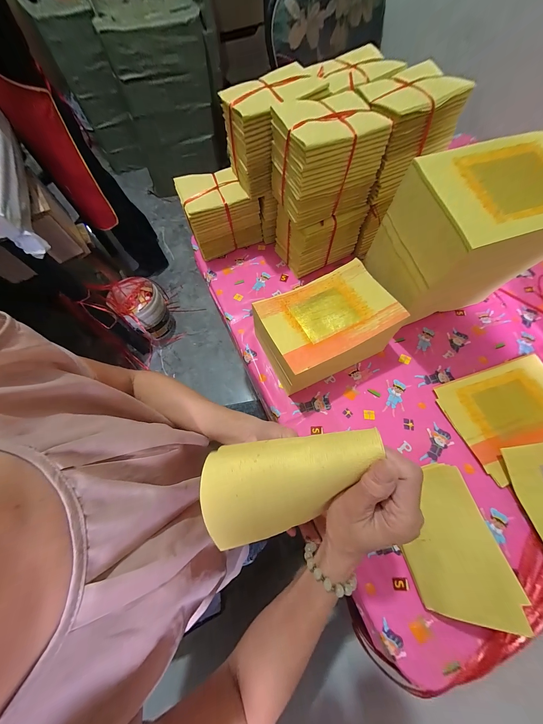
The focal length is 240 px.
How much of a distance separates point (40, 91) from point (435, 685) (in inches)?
76.63

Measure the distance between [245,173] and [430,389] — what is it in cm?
56.7

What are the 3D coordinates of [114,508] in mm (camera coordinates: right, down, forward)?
(-121, 114, 184)

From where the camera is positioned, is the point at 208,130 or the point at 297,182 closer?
the point at 297,182

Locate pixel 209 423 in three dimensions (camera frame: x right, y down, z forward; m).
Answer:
(-0.095, 0.094, 0.361)

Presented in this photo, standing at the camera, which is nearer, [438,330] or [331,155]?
[331,155]

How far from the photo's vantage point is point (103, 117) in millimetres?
1711

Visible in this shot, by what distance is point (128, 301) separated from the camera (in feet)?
4.239

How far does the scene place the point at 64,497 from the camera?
0.163 m

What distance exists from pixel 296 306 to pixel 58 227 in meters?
1.079

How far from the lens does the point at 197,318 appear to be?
145.6 cm

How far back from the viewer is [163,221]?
1822 mm

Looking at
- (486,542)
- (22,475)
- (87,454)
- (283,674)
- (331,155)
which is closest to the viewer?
(22,475)

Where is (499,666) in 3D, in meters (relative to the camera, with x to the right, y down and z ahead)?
(0.304, 0.406, 0.317)

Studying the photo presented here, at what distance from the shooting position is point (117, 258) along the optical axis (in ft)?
4.982

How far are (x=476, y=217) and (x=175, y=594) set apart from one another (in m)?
0.529

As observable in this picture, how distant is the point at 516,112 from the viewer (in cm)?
59.6

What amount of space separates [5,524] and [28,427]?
0.248 feet

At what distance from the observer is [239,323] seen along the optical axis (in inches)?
21.80

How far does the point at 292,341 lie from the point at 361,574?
0.375 metres

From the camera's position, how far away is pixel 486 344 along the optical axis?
1.658ft

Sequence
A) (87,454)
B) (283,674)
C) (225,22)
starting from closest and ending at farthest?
(87,454) < (283,674) < (225,22)
